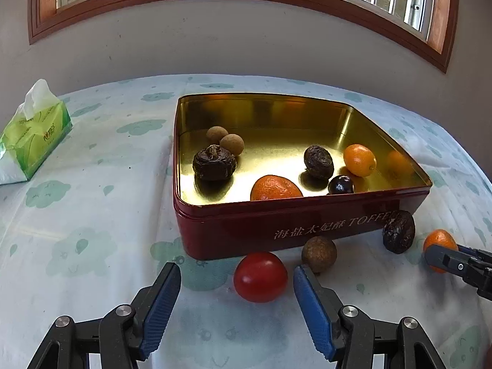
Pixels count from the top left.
is the red tomato at x=260, y=277 thinner than 0.06 metres across
Answer:
yes
